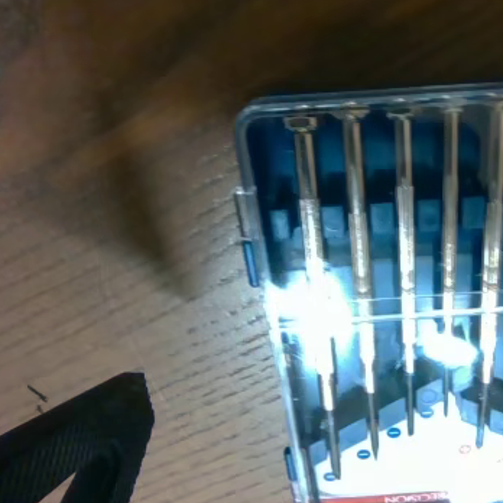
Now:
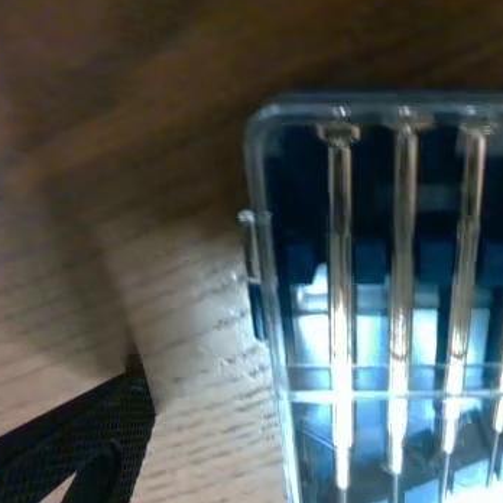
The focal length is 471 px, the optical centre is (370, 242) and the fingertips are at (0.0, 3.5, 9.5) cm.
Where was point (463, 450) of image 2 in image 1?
[422, 372]
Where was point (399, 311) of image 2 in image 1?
[359, 257]
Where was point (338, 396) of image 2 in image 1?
[317, 326]
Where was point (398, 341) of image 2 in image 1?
[360, 282]
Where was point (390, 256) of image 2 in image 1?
[348, 215]
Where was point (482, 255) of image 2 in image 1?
[417, 210]
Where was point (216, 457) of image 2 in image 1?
[225, 397]
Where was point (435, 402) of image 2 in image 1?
[392, 331]
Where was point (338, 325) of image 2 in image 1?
[313, 270]
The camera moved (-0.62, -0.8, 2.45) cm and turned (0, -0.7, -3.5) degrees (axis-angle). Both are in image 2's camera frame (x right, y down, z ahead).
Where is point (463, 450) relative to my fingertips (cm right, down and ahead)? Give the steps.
Same point in image 1: (422, 372)
Lens distortion: small
Without the rotation = (422, 372) rotated by (0, 0.7, 3.5) degrees = (420, 375)
Shift in y = 375 - 450 = -75 px
Pixels from centre = 375 - 242 = 133 px
Depth = (focal length × move down - pixels from centre × move ahead) / shift = (471 × (-0.8) - 133 × 2.45) / (-75) = (-376.8 - 325.85) / (-75) = -702.65 / (-75) = 9.4 cm
Right of the camera = (x - centre x) × depth / focal length = (463 - 370) × 9.4 / 471 = 1.9 cm
Down from the camera = (y - centre y) × depth / focal length = (450 - 242) × 9.4 / 471 = 4.2 cm
Offset = (right, down, depth) - fingertips = (1.9, 4.2, 9.4) - (0.0, 3.5, 9.5) = (1.9, 0.7, -0.1) cm
Would closing now pinch that exact spot? yes
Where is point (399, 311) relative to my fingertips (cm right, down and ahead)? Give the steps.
Same point in image 1: (359, 257)
Lens distortion: small
Without the rotation = (359, 257) rotated by (0, 0.7, 3.5) degrees = (364, 256)
Shift in y = 256 - 311 = -55 px
Pixels from centre = 256 - 242 = 14 px
Depth = (focal length × move down - pixels from centre × move ahead) / shift = (471 × (-0.8) - 14 × 2.45) / (-55) = (-376.8 - 34.3) / (-55) = -411.1 / (-55) = 7.5 cm
Right of the camera = (x - centre x) × depth / focal length = (399 - 370) × 7.5 / 471 = 0.5 cm
Down from the camera = (y - centre y) × depth / focal length = (311 - 242) × 7.5 / 471 = 1.1 cm
Offset = (right, down, depth) - fingertips = (0.5, 1.1, 7.5) - (0.0, 3.5, 9.5) = (0.5, -2.4, -2.0) cm
Would closing now pinch that exact spot? no
